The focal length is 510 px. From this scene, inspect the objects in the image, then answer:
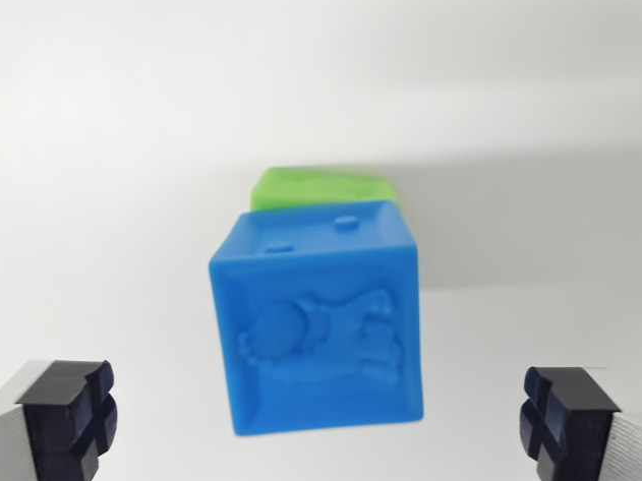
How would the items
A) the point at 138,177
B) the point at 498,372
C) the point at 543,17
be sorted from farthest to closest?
1. the point at 498,372
2. the point at 138,177
3. the point at 543,17

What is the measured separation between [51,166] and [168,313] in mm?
83

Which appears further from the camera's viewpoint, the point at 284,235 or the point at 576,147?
the point at 576,147

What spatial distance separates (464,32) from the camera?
210 millimetres

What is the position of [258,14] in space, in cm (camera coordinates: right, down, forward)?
(-2.5, -9.1, 20.9)

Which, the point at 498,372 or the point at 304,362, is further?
the point at 498,372

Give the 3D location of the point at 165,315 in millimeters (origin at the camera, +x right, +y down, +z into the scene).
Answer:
(-74, 36, 248)

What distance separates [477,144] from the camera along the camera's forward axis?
0.223 metres

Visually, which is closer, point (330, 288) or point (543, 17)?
point (330, 288)

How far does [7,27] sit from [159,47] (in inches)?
2.40

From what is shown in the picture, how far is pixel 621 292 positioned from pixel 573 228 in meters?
0.041

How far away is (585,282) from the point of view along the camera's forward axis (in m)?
0.241

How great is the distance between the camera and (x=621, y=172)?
22.6 cm

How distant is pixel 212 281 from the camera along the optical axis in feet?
0.437

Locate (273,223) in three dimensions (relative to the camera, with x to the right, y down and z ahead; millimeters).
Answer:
(-16, -6, 171)

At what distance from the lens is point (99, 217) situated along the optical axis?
23.4 centimetres

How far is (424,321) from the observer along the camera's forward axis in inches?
9.75

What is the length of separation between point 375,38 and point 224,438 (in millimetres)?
207

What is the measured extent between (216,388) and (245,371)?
0.129m

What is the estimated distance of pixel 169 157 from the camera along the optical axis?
226mm

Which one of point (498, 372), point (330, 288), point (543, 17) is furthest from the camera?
point (498, 372)

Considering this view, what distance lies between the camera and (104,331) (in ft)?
0.823

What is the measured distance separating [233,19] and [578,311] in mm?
203
